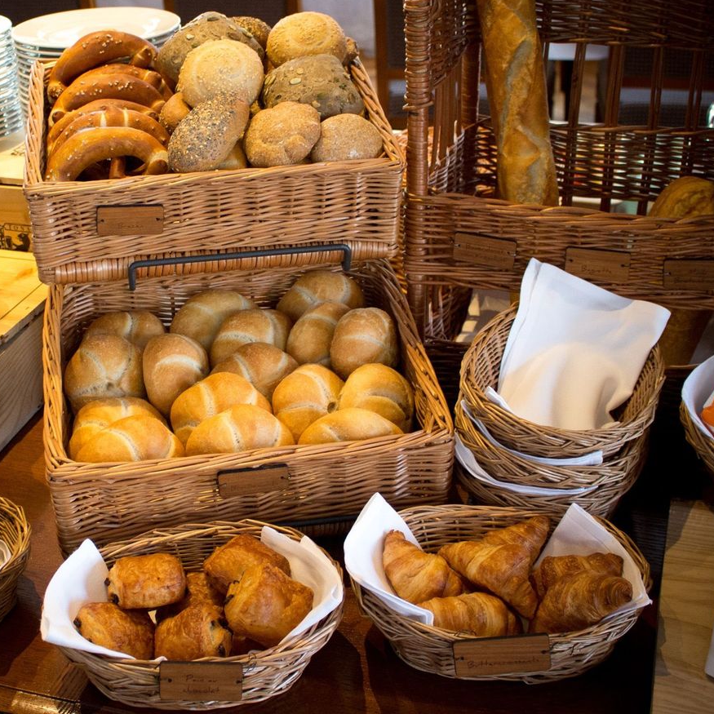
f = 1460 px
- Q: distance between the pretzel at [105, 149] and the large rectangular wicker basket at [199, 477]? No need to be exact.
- approx. 0.3 m
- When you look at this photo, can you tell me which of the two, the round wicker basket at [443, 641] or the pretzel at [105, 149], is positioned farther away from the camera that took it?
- the pretzel
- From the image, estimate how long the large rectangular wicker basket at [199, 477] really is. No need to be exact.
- approx. 0.4 m
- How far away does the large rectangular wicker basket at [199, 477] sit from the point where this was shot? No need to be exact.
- approx. 1.3 m
